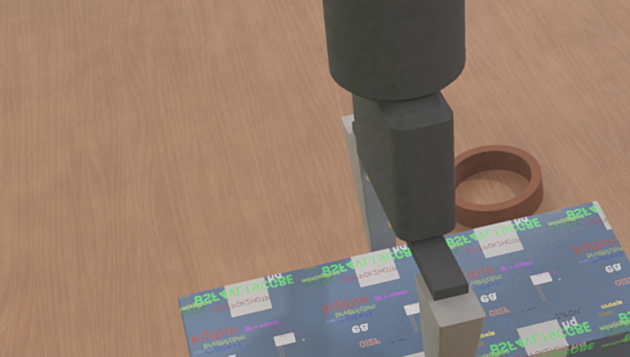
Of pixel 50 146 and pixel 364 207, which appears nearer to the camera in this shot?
pixel 364 207

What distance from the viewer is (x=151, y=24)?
144.4 centimetres

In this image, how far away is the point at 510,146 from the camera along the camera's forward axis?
107.9 centimetres

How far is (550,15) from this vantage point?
1276 mm

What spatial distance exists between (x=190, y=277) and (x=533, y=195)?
327 millimetres

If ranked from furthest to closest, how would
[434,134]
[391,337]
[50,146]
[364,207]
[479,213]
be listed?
[50,146], [479,213], [364,207], [391,337], [434,134]

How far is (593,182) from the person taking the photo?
105.2 cm

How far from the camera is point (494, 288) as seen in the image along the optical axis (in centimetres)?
51.8

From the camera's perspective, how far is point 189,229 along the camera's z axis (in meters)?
1.12

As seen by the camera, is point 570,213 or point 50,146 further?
point 50,146

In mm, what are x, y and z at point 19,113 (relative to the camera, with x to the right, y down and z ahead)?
(-352, -77, 1348)

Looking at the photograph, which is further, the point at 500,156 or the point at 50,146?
the point at 50,146

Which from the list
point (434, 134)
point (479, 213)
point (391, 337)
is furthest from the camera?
point (479, 213)

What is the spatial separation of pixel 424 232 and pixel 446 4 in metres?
0.09

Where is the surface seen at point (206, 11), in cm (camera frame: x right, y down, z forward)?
(-13.8, -21.2, 144.1)

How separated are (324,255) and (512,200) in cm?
18.0

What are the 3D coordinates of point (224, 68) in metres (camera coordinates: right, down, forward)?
(-0.106, -0.130, 1.332)

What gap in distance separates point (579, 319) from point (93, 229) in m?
0.73

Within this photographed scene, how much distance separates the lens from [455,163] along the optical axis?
42.38 inches

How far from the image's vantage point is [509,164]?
1.08 meters

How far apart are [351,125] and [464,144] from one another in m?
0.61

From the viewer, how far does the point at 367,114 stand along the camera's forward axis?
45.9 cm

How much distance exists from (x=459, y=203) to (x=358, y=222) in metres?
0.10
